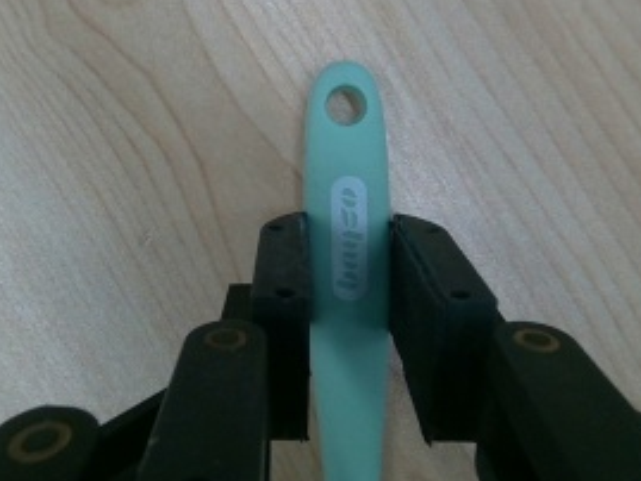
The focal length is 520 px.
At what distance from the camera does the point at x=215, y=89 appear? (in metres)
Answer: 0.106 m
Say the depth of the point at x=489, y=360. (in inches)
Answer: 2.8 in
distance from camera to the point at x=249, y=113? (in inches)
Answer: 4.2 in
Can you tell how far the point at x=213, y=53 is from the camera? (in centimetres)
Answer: 10.5 cm
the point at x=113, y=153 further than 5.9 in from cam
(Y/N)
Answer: N
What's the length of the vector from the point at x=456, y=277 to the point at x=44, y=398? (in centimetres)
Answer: 9.3 cm
